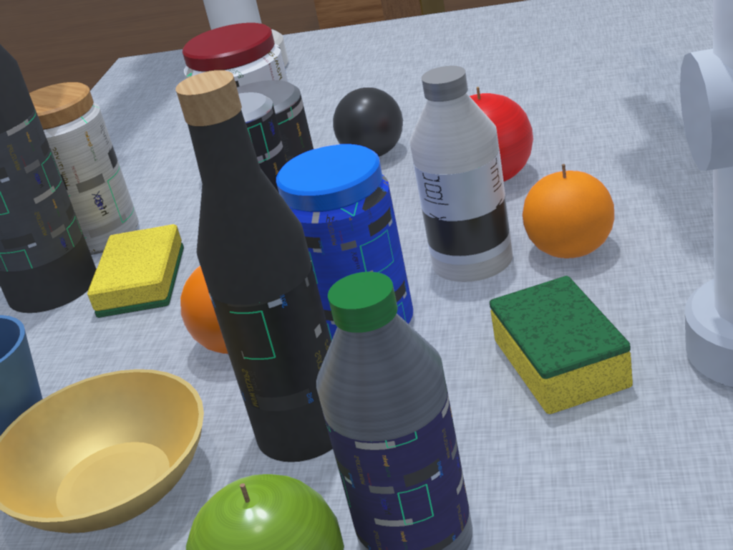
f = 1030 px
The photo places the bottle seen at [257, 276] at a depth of 55 cm.
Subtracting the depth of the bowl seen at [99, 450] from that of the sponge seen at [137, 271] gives 15 cm.
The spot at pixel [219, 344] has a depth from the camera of 70 cm.
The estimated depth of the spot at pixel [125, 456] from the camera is 64 cm.
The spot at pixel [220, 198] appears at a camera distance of 54 cm.
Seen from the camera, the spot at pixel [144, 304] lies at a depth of 79 cm.
